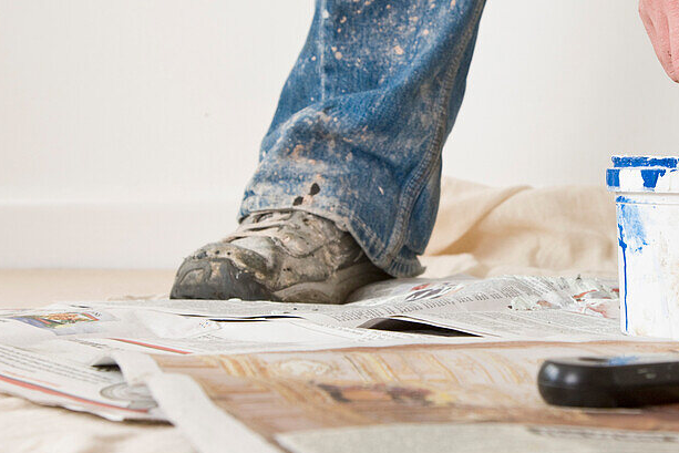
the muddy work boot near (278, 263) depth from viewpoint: 124.3 centimetres
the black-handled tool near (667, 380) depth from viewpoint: 75.7 centimetres
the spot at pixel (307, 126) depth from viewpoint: 135.0 centimetres
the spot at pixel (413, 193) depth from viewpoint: 139.6 centimetres
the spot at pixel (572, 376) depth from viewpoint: 74.7 centimetres
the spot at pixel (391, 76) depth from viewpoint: 139.4 centimetres
